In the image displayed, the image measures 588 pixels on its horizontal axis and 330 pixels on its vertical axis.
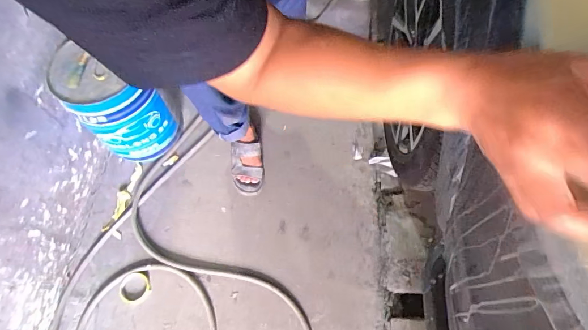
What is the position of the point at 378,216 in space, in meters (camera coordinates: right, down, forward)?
(0.263, 0.160, 1.118)

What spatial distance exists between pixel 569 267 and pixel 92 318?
1151mm

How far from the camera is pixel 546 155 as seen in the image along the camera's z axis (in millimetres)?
211

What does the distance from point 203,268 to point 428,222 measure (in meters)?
0.686

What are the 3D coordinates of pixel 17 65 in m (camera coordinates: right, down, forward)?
(-0.769, -0.278, 1.004)

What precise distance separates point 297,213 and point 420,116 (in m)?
0.893

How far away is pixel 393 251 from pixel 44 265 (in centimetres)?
99.1

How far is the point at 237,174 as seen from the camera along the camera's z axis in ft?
3.817

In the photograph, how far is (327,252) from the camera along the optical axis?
1087 millimetres

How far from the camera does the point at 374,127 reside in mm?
1238

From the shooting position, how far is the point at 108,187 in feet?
4.156

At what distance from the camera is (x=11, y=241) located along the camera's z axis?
895mm

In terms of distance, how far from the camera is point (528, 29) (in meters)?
0.326

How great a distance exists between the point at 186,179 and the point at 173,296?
1.220 ft

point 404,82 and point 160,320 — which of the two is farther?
point 160,320

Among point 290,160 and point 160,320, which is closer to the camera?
point 160,320

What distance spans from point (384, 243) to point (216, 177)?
57.8 centimetres

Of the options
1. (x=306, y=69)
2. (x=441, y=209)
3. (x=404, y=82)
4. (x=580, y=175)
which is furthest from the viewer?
(x=441, y=209)

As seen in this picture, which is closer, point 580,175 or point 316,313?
point 580,175

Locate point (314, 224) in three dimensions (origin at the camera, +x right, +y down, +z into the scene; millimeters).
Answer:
(64, 188, 1138)

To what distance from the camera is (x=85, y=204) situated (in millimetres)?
1173

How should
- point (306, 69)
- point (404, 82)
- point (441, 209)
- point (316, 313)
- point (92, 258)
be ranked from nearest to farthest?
point (404, 82)
point (306, 69)
point (441, 209)
point (316, 313)
point (92, 258)

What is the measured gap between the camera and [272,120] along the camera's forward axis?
50.36 inches
